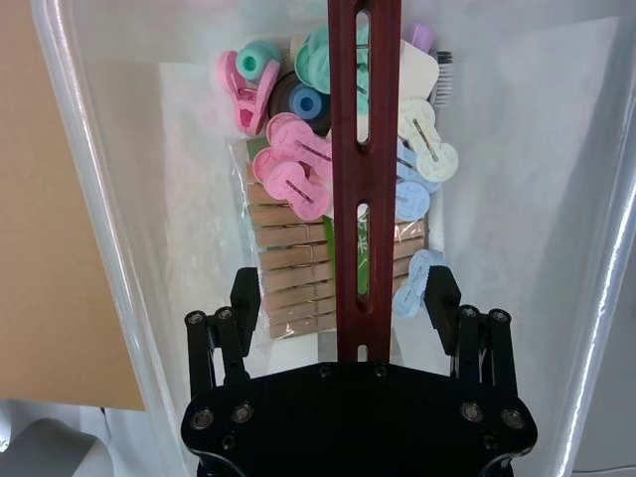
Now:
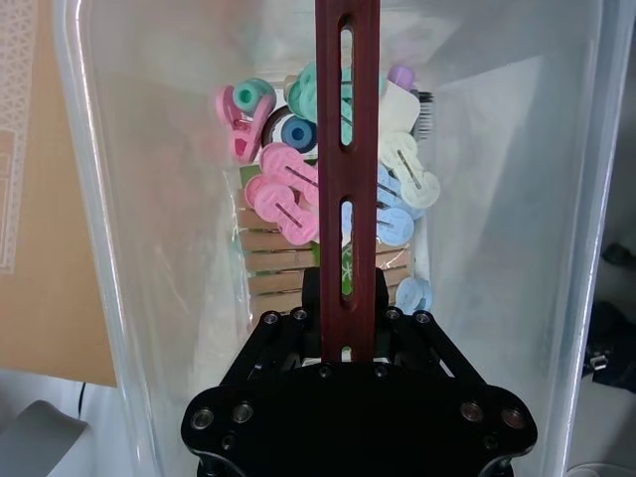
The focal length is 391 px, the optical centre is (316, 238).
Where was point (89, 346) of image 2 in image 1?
[65, 366]
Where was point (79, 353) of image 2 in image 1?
[57, 374]
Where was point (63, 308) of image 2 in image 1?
[22, 327]
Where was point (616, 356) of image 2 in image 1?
out of view
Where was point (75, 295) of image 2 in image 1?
[30, 311]
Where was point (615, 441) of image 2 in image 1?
out of view
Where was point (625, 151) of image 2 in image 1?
out of view
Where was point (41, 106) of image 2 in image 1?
out of view
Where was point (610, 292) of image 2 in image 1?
out of view
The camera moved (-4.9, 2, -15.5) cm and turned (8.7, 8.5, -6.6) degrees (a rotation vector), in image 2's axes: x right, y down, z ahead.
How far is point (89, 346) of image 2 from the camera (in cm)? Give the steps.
Same point in image 1: (65, 366)
Lens distortion: small
With the camera's turn undone = (65, 366) rotated by (-8.7, -8.5, 6.6) degrees = (-67, 417)
Disparity in x = -67 − 89 = -156 px
Pixels from centre = -67 − 316 = -383 px
Depth = (focal length × move right − pixels from centre × move ahead) ÷ disparity = (391 × (-4.9) − (-383) × (-15.5)) ÷ (-156) = (-1915.9 − 5936.5) ÷ (-156) = -7852.4 ÷ (-156) = 50.3 cm
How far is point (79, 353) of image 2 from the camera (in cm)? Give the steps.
Same point in image 1: (57, 374)
Lens distortion: small
With the camera's turn undone = (57, 374) rotated by (-8.7, -8.5, 6.6) degrees = (-80, 426)
Disparity in x = -80 − 79 = -159 px
Pixels from centre = -80 − 316 = -396 px
Depth = (focal length × move right − pixels from centre × move ahead) ÷ disparity = (391 × (-4.9) − (-396) × (-15.5)) ÷ (-159) = (-1915.9 − 6138) ÷ (-159) = -8053.9 ÷ (-159) = 50.7 cm
